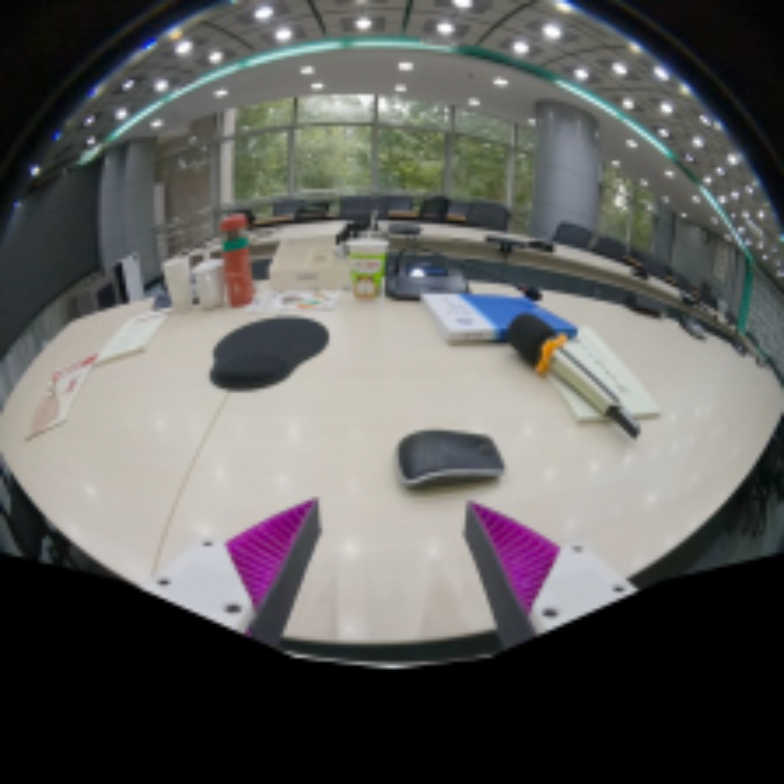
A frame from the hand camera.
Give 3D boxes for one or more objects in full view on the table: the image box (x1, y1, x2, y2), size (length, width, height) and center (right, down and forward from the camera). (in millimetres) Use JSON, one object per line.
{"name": "black electronic device", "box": [399, 430, 504, 486], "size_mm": [102, 50, 27], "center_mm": [57, 68, 287]}

